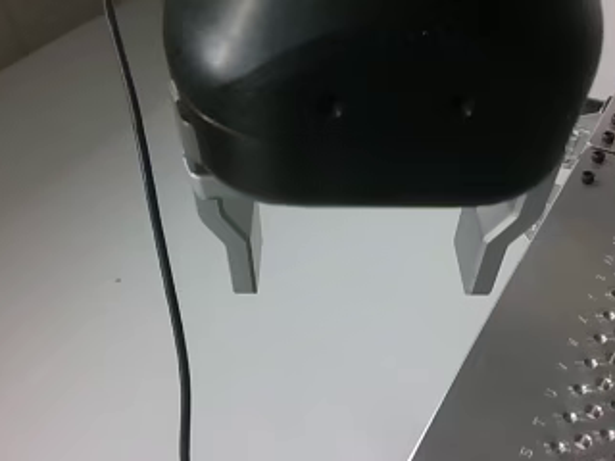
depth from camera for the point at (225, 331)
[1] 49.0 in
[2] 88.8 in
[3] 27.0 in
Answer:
1
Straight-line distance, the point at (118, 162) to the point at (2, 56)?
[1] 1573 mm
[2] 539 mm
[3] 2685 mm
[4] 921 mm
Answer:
4
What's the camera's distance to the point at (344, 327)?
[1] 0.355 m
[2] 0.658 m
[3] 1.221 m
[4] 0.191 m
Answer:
3
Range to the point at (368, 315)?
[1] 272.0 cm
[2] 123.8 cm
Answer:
2
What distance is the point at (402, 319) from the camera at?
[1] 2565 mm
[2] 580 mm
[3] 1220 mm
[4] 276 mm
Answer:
3
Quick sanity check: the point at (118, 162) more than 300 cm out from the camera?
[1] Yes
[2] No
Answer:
2
